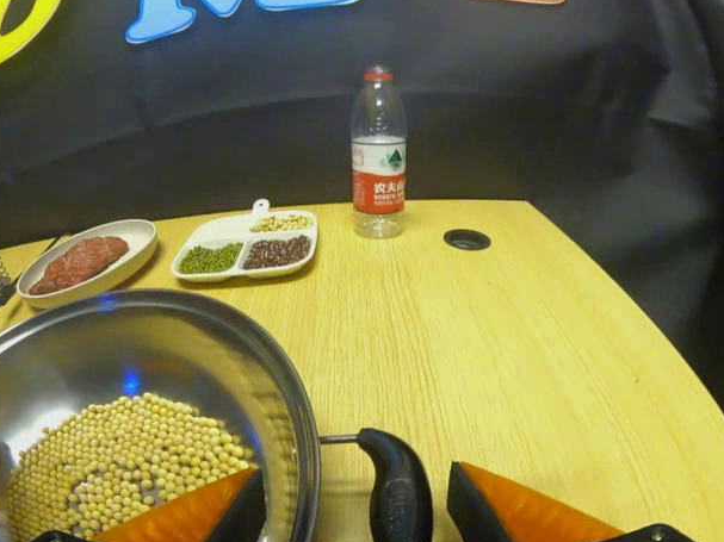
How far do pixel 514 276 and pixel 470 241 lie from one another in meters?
0.089

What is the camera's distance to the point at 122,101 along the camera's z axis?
0.443 meters

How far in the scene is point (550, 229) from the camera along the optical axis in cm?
46.5

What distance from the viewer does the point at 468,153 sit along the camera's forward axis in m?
0.521

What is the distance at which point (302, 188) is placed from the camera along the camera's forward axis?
550mm

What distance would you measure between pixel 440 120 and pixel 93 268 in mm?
507

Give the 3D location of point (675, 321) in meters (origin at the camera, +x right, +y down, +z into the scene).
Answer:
(0.575, 0.077, 0.519)

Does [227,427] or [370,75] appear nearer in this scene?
[227,427]

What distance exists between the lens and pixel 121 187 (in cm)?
51.8

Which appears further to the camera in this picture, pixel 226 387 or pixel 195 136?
pixel 195 136

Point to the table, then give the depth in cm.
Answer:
[536, 356], 25.2 cm

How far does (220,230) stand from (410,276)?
250mm

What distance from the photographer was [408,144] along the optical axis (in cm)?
51.4

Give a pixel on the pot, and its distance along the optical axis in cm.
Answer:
(118,350), 21.7 cm

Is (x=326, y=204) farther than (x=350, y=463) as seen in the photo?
Yes

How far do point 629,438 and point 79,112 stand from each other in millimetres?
782

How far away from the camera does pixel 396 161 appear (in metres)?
0.400

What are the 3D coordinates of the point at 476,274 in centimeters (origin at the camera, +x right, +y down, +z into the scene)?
(11.2, 0.2, 36.3)

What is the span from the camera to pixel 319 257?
0.407 m
